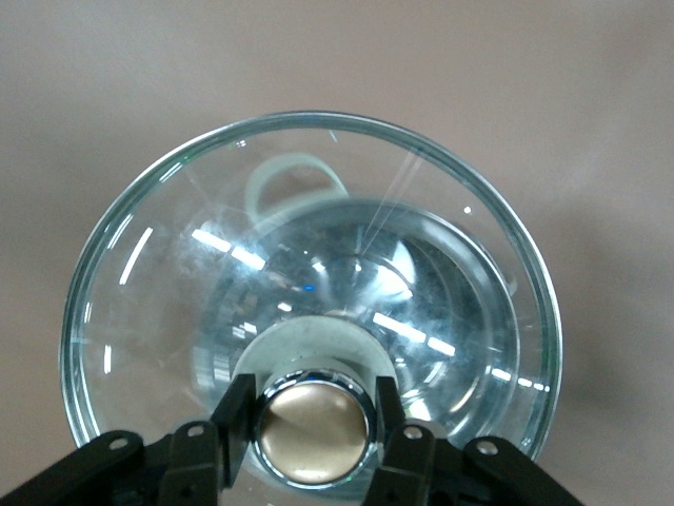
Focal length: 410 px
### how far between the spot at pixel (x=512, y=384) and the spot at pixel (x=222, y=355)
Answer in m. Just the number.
0.143

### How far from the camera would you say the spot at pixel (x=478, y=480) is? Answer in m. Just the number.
0.102

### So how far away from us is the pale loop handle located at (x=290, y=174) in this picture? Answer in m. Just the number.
0.216

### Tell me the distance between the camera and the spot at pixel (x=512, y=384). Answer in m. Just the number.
0.199

